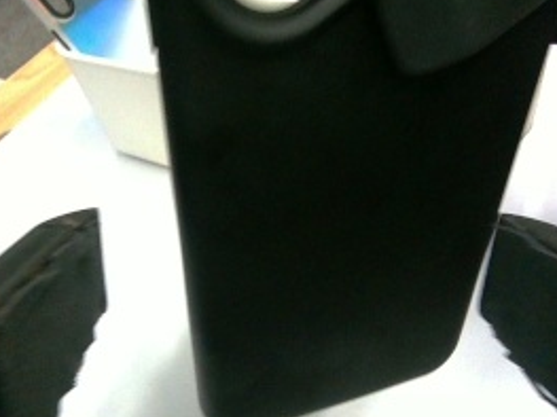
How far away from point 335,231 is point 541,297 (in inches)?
1.84

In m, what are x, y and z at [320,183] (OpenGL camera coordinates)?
(0.007, 0.004, -0.076)

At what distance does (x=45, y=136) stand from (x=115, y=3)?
133 mm

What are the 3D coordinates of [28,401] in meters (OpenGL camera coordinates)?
(-0.041, -0.032, -0.073)

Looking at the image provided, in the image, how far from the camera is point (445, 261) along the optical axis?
97mm

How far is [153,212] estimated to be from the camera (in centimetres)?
31.7

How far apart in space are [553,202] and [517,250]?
237mm

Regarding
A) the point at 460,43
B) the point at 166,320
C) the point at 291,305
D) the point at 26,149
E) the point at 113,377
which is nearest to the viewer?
the point at 460,43

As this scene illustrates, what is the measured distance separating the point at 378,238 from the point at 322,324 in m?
0.02

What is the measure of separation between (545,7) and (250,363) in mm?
78

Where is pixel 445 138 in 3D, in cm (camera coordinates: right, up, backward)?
(2.8, 1.2, -8.0)

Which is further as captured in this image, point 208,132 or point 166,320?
point 166,320

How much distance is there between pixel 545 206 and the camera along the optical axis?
0.991 feet

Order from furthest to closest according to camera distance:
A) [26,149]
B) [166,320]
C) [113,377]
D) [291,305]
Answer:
1. [26,149]
2. [166,320]
3. [113,377]
4. [291,305]

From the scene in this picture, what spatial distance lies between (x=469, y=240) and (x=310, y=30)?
0.189 feet

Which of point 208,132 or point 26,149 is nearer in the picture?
point 208,132

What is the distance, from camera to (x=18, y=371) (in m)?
0.07

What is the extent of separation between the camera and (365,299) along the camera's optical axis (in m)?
0.09

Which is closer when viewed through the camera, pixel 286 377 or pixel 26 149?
pixel 286 377

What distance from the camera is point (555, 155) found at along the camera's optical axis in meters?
0.33

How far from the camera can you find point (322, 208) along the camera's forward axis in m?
0.08

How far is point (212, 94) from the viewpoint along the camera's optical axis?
0.205 feet

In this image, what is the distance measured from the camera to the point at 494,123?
82 millimetres
